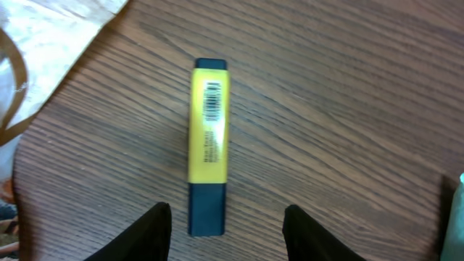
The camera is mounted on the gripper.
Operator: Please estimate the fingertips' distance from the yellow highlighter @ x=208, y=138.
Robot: About 6.5 centimetres
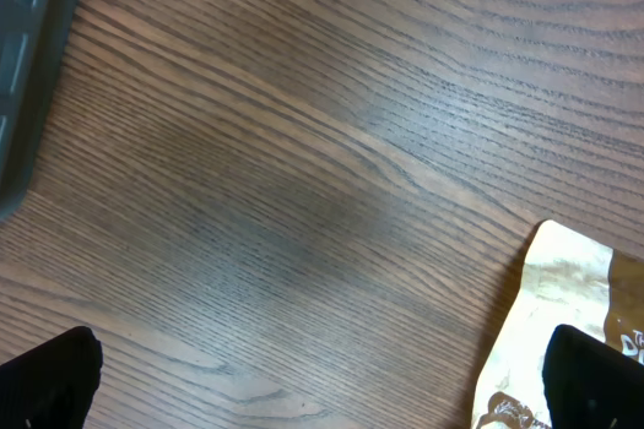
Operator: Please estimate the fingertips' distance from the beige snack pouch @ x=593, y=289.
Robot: About 20.6 centimetres
